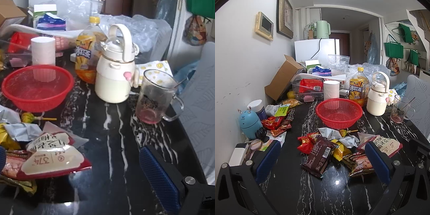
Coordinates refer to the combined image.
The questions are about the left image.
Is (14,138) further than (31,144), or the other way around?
(14,138)

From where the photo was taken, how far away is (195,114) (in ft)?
1.944

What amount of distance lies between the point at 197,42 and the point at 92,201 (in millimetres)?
2115

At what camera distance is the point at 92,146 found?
0.309 meters

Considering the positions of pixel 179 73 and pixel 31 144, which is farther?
pixel 179 73

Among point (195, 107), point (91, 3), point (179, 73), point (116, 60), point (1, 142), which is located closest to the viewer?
point (1, 142)

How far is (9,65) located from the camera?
0.514 m

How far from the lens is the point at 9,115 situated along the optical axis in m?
0.280

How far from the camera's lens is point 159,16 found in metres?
1.868

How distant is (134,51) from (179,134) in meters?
0.227

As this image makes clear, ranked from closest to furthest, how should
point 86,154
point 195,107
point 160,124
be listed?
point 86,154
point 160,124
point 195,107

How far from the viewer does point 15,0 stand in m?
0.788

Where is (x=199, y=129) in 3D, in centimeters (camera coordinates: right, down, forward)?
(35.8, 8.8, 54.7)

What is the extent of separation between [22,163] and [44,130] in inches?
3.85

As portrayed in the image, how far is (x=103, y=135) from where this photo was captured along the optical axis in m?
0.335

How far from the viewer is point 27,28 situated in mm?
475

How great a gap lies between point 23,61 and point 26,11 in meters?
0.381

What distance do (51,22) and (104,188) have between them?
0.679 m

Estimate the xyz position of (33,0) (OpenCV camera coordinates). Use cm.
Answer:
(-47.8, -74.9, 85.7)

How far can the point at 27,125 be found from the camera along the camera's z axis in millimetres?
269

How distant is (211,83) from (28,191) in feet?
2.235

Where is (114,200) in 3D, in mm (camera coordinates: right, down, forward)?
(18, 146, 227)
